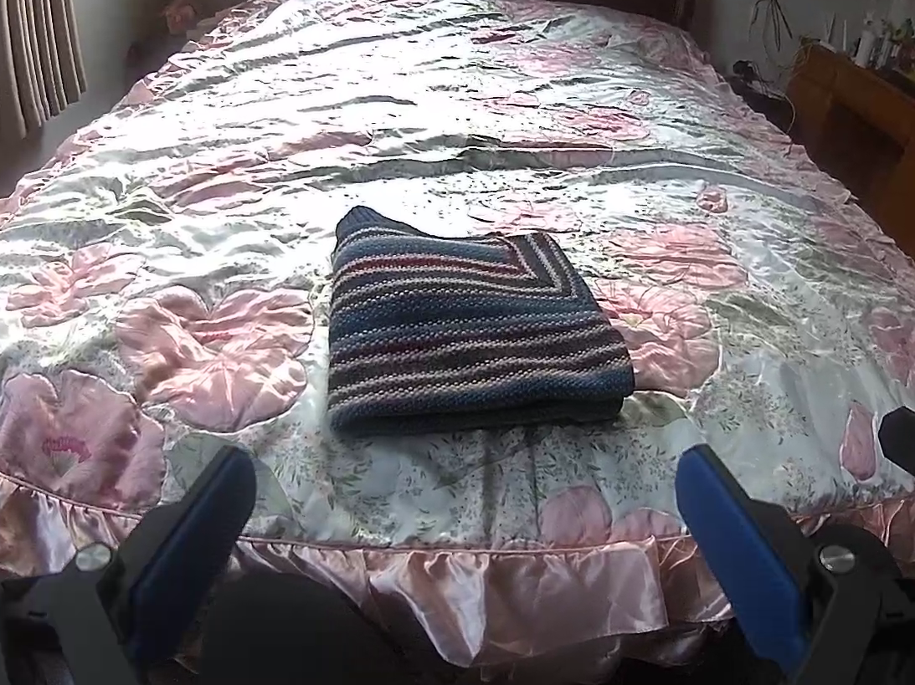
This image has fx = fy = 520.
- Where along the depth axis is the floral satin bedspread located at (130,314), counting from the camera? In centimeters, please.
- 44.9 cm
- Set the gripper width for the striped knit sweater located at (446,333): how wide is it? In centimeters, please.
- 25.5 cm
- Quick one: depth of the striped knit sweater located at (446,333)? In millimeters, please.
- 447 mm
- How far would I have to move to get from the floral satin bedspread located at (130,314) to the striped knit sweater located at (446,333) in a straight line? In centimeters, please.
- 33.0 cm
